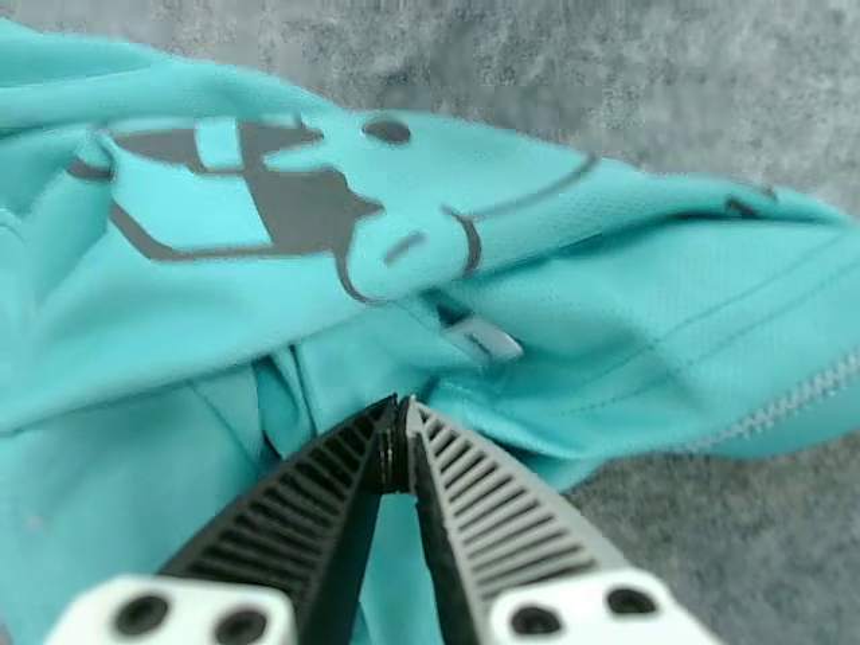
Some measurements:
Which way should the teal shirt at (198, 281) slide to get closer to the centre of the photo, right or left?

right

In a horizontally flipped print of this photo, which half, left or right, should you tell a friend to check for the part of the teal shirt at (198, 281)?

right

